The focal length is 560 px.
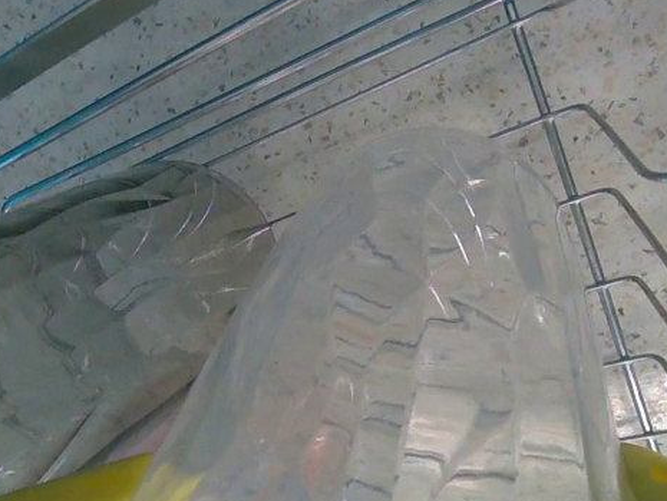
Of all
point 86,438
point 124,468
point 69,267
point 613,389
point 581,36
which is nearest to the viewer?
point 124,468

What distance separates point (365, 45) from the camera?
21.9 cm

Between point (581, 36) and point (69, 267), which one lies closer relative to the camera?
point (69, 267)

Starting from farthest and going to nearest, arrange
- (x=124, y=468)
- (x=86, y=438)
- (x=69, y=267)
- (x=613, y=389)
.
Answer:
(x=613, y=389), (x=69, y=267), (x=86, y=438), (x=124, y=468)

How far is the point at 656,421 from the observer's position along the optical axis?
22.0 cm

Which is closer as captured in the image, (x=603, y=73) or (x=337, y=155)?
(x=603, y=73)

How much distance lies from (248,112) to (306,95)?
0.083 ft

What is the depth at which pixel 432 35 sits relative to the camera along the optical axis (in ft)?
0.694

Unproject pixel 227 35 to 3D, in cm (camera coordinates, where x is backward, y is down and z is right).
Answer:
(-22.8, -8.5, -4.2)

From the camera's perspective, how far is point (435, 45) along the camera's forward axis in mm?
212

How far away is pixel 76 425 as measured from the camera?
12.1 cm

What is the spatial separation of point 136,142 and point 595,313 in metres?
0.205

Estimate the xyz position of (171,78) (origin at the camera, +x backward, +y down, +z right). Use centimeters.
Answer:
(-24.3, -7.2, -6.8)

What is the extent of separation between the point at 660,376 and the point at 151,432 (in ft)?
0.636

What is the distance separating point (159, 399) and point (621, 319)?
17.5 cm

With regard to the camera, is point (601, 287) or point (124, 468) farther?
point (601, 287)

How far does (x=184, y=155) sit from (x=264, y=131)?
3.9 centimetres

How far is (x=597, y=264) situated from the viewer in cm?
21.3

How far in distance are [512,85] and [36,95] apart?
0.681 feet

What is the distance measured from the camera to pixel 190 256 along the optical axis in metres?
0.184

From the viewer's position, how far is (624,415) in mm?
223

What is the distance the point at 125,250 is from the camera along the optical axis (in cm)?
16.3

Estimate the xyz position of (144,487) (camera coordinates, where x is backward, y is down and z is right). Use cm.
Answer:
(-7.1, 3.1, -2.4)
